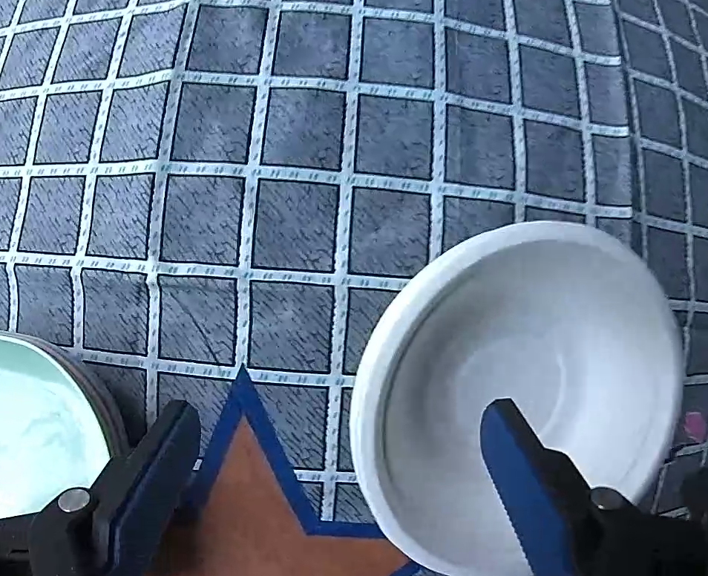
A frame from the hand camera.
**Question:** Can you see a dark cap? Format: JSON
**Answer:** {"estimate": false}

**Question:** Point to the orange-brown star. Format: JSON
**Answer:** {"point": [260, 547]}

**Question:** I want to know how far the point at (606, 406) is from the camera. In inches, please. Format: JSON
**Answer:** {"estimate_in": 6.6}

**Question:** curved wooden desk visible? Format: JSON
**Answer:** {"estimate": false}

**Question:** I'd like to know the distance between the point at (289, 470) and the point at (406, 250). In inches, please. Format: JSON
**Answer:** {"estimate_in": 4.1}

